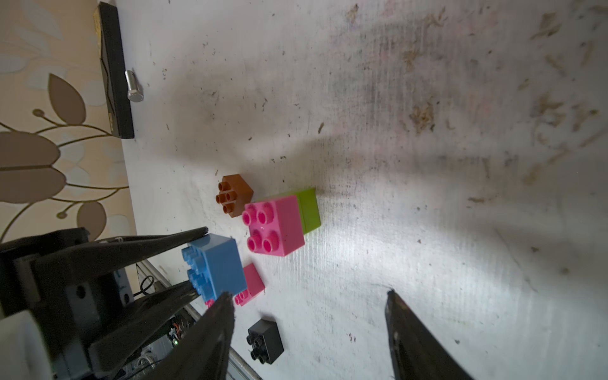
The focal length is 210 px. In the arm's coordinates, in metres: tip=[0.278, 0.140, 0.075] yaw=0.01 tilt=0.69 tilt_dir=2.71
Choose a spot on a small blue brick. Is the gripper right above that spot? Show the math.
Small blue brick: pixel (216, 275)
Spot straight below the gripper: (371, 247)
Offset right in the image ≈ -0.080 m
Offset up in the image ≈ -0.016 m
Image right, in the arm's axes = (cos(yaw), sin(yaw)) = (cos(0.01), sin(0.01)) = (1.000, 0.010)
Image up, in the arm's axes = (-sin(yaw), cos(yaw)) = (-0.010, 1.000)
Move = offset right · image right + offset up · image up = -0.080 · (1.000, 0.010) + (-0.016) · (-0.010, 1.000) = (-0.080, -0.017) m
Target = tip + move = (0.278, 0.140) + (-0.080, -0.017) = (0.198, 0.123) m
Distance to move = √((-0.080)² + (-0.017)²) = 0.082 m
Lined up (within 0.02 m)? 0.082 ≥ 0.02, so no
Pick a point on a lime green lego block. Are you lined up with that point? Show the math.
Lime green lego block: pixel (307, 195)
Spot straight below the gripper: (371, 247)
Offset right in the image ≈ -0.049 m
Offset up in the image ≈ 0.029 m
Image right, in the arm's axes = (cos(yaw), sin(yaw)) = (cos(0.01), sin(0.01)) = (1.000, 0.010)
Image up, in the arm's axes = (-sin(yaw), cos(yaw)) = (-0.010, 1.000)
Move = offset right · image right + offset up · image up = -0.049 · (1.000, 0.010) + 0.029 · (-0.010, 1.000) = (-0.049, 0.029) m
Target = tip + move = (0.278, 0.140) + (-0.049, 0.029) = (0.229, 0.169) m
Distance to move = √((-0.049)² + 0.029²) = 0.057 m
Lined up (within 0.02 m)? 0.057 ≥ 0.02, so no
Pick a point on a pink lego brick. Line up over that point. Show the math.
Pink lego brick: pixel (273, 220)
Spot straight below the gripper: (371, 247)
Offset right in the image ≈ -0.039 m
Offset up in the image ≈ 0.025 m
Image right, in the arm's axes = (cos(yaw), sin(yaw)) = (cos(0.01), sin(0.01)) = (1.000, 0.010)
Image up, in the arm's axes = (-sin(yaw), cos(yaw)) = (-0.010, 1.000)
Move = offset right · image right + offset up · image up = -0.039 · (1.000, 0.010) + 0.025 · (-0.010, 1.000) = (-0.039, 0.025) m
Target = tip + move = (0.278, 0.140) + (-0.039, 0.025) = (0.239, 0.165) m
Distance to move = √((-0.039)² + 0.025²) = 0.046 m
Lined up already (within 0.02 m)? 0.046 ≥ 0.02, so no
